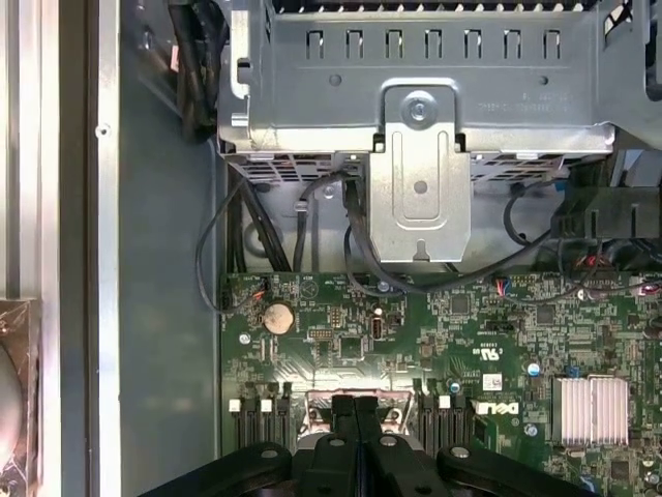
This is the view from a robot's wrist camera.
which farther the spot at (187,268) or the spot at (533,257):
The spot at (533,257).
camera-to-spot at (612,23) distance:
19 cm.
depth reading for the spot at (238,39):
13 cm.
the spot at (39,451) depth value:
30 cm.
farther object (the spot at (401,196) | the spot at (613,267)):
The spot at (613,267).
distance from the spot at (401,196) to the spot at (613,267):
18 cm.
